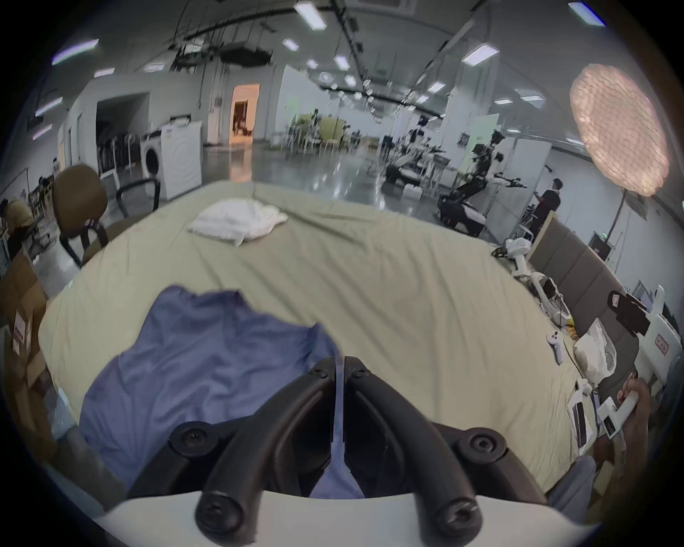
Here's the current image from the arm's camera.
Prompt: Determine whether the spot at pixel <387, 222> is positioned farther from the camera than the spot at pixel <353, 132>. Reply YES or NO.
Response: NO

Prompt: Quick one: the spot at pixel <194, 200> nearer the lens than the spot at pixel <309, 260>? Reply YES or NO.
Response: NO

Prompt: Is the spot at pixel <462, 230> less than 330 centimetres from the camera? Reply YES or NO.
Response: YES

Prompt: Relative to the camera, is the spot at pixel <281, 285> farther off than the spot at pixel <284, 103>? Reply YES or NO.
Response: NO

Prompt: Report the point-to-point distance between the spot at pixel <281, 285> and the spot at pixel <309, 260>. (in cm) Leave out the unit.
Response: 11.0

